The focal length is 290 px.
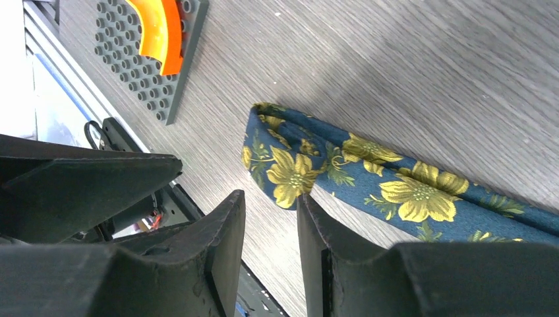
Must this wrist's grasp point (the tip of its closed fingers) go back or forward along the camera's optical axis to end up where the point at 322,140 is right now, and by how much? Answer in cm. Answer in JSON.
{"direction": "forward", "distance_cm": 4.3}

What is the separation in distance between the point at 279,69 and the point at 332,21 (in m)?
0.049

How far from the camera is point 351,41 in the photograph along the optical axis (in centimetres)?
17.0

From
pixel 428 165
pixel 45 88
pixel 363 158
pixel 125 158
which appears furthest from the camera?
pixel 45 88

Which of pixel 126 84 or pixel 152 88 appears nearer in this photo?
pixel 152 88

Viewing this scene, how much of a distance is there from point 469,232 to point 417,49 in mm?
104

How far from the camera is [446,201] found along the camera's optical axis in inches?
6.26

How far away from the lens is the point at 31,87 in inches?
18.85

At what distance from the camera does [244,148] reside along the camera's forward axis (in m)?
0.198

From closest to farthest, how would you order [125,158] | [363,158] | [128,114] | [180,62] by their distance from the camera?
[125,158], [363,158], [180,62], [128,114]

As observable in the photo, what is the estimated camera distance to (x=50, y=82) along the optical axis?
0.431m

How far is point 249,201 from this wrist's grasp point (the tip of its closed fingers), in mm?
125

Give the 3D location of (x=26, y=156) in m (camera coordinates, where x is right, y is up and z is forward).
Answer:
(-0.096, 0.002, 0.108)

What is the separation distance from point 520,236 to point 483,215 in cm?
1.8

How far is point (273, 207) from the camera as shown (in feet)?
0.839

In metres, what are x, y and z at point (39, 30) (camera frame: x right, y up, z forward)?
(-0.334, 0.185, 0.398)

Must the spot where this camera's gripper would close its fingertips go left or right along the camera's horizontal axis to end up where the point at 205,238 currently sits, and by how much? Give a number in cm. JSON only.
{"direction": "left", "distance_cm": 1.8}

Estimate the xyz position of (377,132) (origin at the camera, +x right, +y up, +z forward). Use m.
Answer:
(0.064, 0.019, 0.180)

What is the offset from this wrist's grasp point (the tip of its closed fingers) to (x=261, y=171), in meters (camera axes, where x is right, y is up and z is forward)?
(-0.006, 0.012, 0.035)

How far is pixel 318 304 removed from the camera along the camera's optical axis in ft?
0.232

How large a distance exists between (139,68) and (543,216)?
0.327 meters

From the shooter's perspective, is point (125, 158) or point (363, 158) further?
point (363, 158)

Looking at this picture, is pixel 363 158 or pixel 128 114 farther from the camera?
pixel 128 114

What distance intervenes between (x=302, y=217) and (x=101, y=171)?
0.307ft

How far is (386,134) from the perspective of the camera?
177 millimetres

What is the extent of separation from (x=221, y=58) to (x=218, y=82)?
2.1cm

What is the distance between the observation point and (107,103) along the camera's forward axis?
14.23 inches
